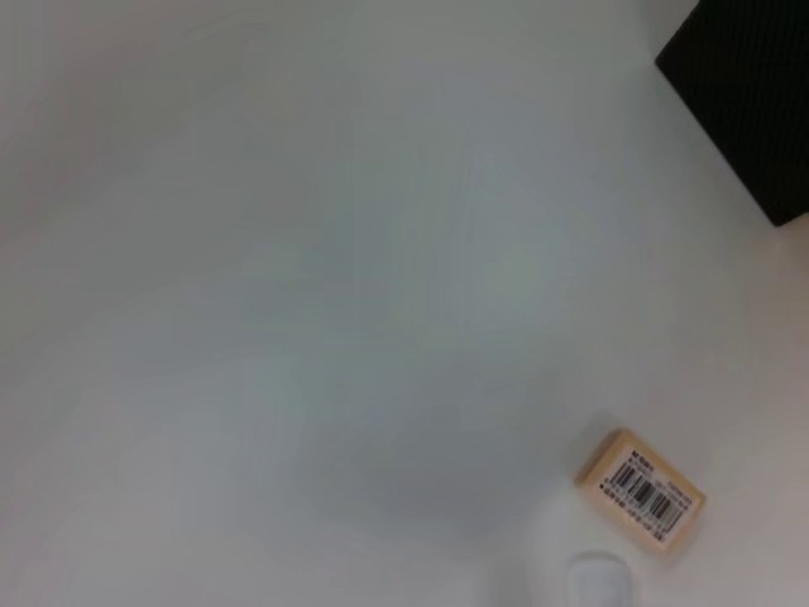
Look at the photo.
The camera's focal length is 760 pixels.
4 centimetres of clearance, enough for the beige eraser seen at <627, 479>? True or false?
true
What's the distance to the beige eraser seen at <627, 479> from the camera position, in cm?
22.6 centimetres
